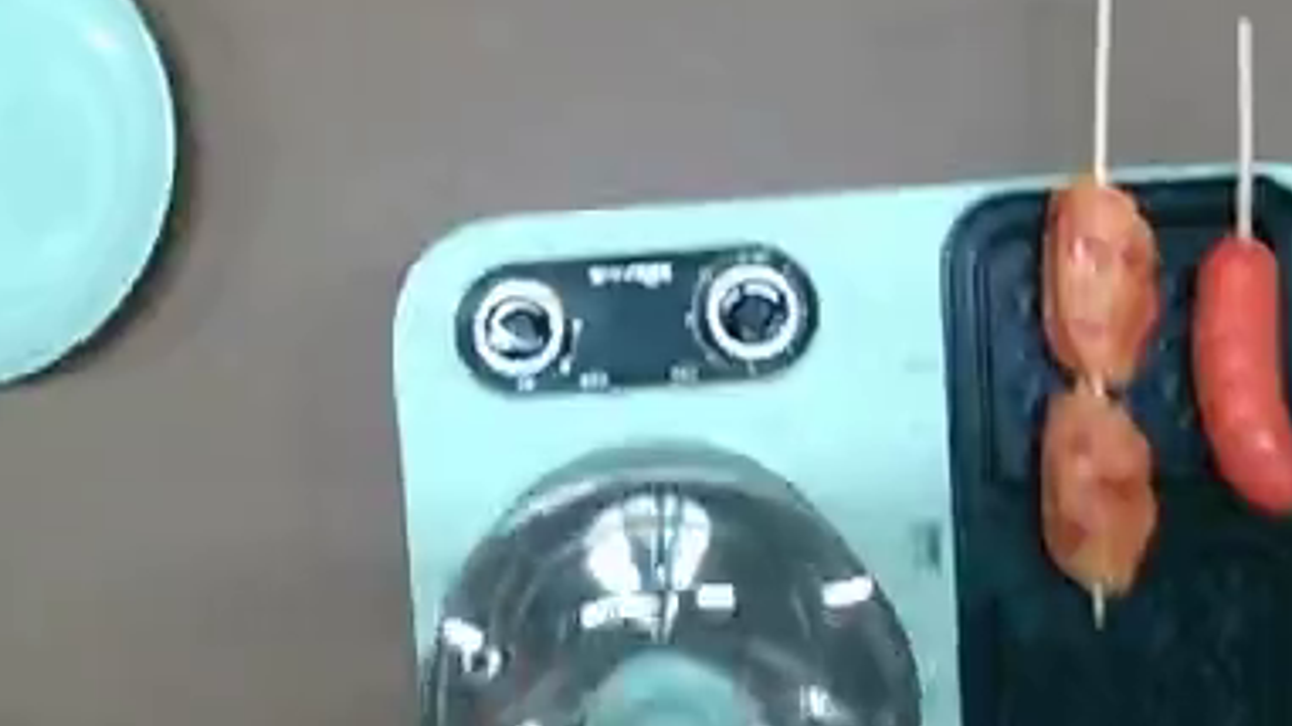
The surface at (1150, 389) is 54 mm above the table.
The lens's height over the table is 547 mm.
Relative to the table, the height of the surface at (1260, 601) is 54 mm.
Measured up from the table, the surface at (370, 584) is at 0 mm.
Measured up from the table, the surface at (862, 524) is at 53 mm.
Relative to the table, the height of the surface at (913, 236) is 55 mm.
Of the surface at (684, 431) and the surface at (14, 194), the surface at (684, 431) is higher.
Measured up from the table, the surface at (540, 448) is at 54 mm.
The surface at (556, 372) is 56 mm above the table.
